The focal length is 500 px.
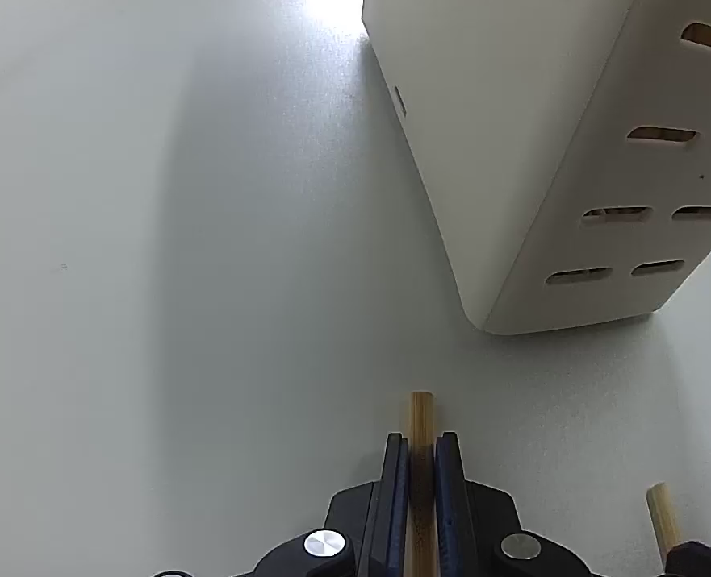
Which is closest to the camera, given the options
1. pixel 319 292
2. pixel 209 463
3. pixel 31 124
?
pixel 209 463

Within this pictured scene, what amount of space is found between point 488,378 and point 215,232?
0.376 ft

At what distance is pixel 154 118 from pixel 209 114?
0.097 feet

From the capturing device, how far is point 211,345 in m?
0.162

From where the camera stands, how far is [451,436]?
11.9 cm

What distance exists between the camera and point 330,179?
0.664 feet

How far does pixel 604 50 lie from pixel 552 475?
0.122m

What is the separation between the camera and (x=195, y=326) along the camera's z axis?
166 mm

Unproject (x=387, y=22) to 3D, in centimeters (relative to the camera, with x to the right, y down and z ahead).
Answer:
(1.0, -11.3, 18.9)

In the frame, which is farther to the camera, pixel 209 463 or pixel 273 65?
pixel 273 65

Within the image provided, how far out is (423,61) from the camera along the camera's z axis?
0.157m

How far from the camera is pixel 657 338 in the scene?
16.4 centimetres

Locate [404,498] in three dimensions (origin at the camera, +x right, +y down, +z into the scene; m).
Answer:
(0.010, 0.044, 0.098)

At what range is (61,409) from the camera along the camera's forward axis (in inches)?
5.83

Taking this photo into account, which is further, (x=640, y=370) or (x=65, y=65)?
(x=65, y=65)

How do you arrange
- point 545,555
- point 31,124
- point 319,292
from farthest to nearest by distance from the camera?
1. point 31,124
2. point 319,292
3. point 545,555

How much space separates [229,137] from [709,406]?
233mm

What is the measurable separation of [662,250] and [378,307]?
0.095m

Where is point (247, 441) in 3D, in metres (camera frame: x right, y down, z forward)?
(-0.034, 0.046, 0.146)

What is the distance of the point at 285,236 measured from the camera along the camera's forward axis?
18.6 centimetres

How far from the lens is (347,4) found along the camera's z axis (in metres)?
0.292

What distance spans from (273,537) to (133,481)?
4.9 cm

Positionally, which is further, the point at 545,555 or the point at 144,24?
the point at 144,24
